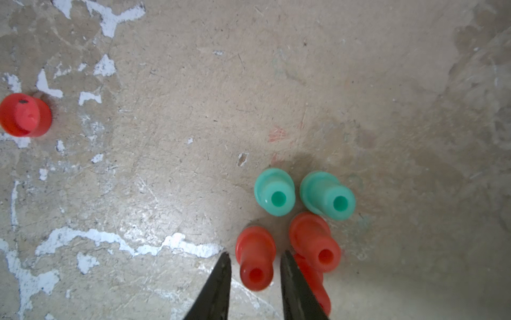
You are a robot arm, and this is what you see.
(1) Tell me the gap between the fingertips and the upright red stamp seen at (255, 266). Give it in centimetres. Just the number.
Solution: 0.5
